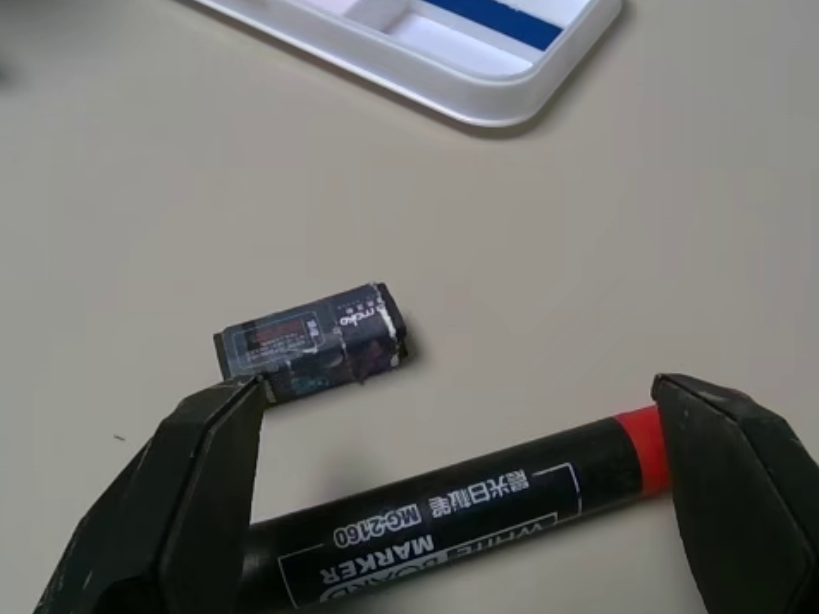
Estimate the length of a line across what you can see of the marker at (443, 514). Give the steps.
Physical size ≈ 1.8 cm
Edge pixels: (431, 472), (457, 561)
Apparent size = sqrt((457 - 431)^2 + (561 - 472)^2) = 93 px
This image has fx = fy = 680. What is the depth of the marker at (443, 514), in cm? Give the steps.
Depth = focal length * physical size / apparent size = 680 * 1.8 / 93 = 13.2 cm
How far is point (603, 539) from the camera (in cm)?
14.5
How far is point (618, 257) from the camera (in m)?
0.180
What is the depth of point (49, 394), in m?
0.163
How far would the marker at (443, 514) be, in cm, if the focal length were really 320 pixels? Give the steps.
Depth = focal length * physical size / apparent size = 320 * 1.8 / 93 = 6.2 cm
